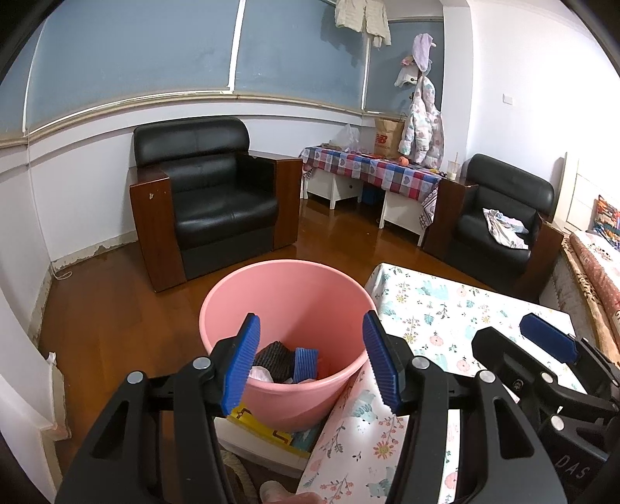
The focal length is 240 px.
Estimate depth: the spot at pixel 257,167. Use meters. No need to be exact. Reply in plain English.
The spot at pixel 257,167 sits 1.27 m from the camera.
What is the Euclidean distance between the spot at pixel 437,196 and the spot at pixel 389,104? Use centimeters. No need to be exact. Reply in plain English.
The vector from the spot at pixel 437,196 to the spot at pixel 389,104 has a length of 143 cm.
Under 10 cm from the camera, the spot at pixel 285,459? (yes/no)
No.
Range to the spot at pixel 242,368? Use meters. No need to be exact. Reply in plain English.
The distance between the lens and the spot at pixel 242,368 is 0.09 m.
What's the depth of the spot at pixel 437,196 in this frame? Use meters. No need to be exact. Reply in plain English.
From the viewpoint of this photo, the spot at pixel 437,196 is 1.35 m away.
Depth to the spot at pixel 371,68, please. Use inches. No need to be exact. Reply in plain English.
The range from the camera to the spot at pixel 371,68 is 80 in.
